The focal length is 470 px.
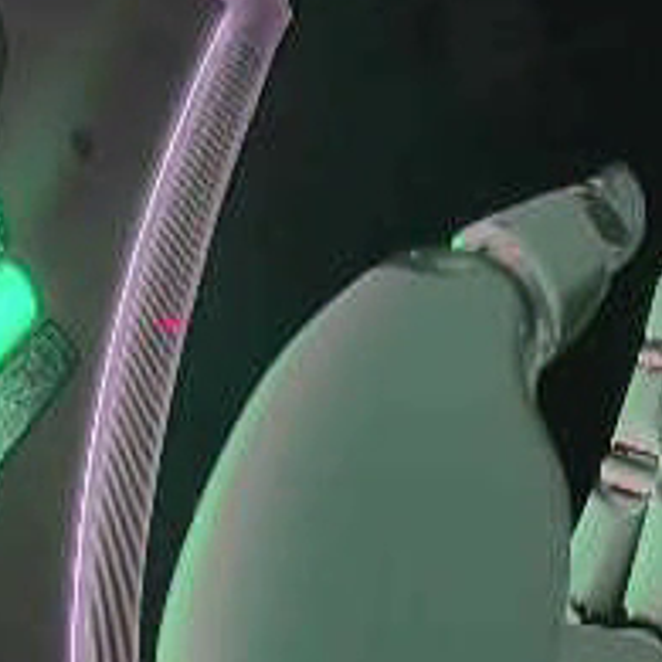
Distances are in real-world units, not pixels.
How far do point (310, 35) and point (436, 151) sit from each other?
2.686 feet

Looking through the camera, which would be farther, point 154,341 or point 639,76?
point 154,341

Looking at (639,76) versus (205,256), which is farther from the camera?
(205,256)

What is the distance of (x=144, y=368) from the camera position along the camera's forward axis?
4.874 ft

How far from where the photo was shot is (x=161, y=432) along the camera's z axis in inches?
59.13

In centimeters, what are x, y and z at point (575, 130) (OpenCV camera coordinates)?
(39.5, -28.5, 68.0)

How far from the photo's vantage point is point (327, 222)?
43.83 inches

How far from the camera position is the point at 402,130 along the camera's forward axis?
39.43 inches

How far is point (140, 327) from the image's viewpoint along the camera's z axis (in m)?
1.483

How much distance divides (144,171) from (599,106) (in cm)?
135.7

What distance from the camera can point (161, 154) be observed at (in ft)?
5.006

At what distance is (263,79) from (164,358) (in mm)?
854

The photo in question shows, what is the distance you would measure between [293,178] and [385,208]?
1.314 feet

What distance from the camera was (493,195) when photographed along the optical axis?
770 millimetres

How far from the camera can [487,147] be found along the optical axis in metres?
0.811

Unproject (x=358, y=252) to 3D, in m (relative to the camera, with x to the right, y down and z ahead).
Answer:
(0.056, -0.134, 1.001)

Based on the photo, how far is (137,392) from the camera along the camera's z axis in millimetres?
1466

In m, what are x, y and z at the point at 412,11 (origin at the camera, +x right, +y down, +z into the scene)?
(0.166, -0.671, 1.110)

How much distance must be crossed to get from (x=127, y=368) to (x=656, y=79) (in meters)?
1.513

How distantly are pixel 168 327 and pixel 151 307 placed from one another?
0.076 m
